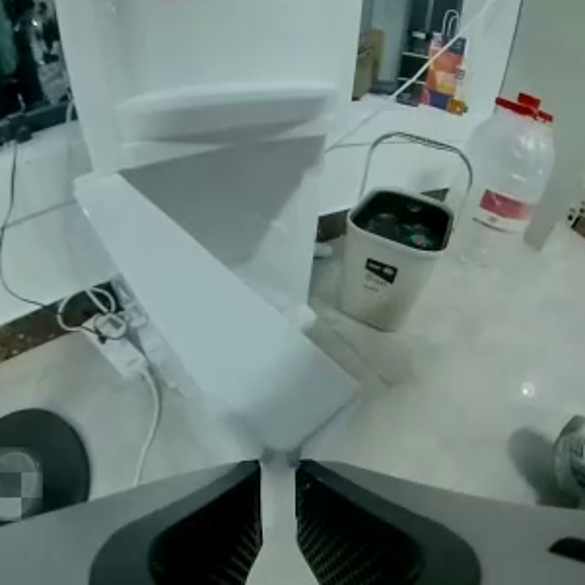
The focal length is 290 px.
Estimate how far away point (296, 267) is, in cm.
52.5
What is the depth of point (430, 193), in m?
0.998
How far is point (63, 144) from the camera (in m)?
0.385
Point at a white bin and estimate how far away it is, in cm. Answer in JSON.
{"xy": [387, 273], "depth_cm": 52.2}
